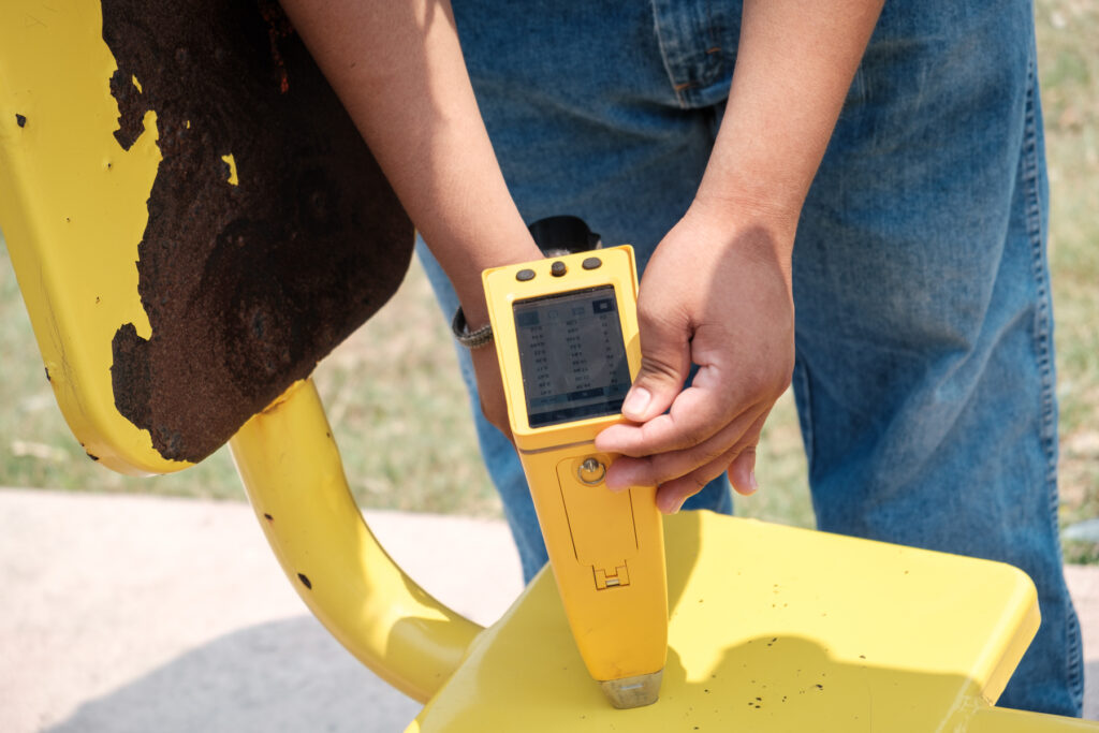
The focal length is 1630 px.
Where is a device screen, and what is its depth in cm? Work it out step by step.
Location: (571, 356)
Endpoints: (570, 291), (573, 420)
Size in pixels = sqrt((573 - 570)^2 + (420 - 291)^2) = 129 px
Real size ≈ 6.8 cm
Depth = focal length * real size / size in pixels = 1630 * 6.8 / 129 = 85.9 cm
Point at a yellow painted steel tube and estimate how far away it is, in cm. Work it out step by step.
Location: (341, 550)
Endpoints: (257, 415), (434, 692)
Size in pixels = sqrt((434 - 257)^2 + (692 - 415)^2) = 329 px
Real size ≈ 21.3 cm
Depth = focal length * real size / size in pixels = 1630 * 21.3 / 329 = 105.5 cm
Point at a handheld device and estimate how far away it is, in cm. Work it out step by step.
Location: (563, 463)
Endpoints: (547, 259), (630, 706)
Size in pixels = sqrt((630 - 547)^2 + (706 - 259)^2) = 455 px
Real size ≈ 24.3 cm
Depth = focal length * real size / size in pixels = 1630 * 24.3 / 455 = 87.1 cm
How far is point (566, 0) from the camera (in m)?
1.014
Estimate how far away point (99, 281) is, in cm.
84.2
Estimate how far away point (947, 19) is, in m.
0.992
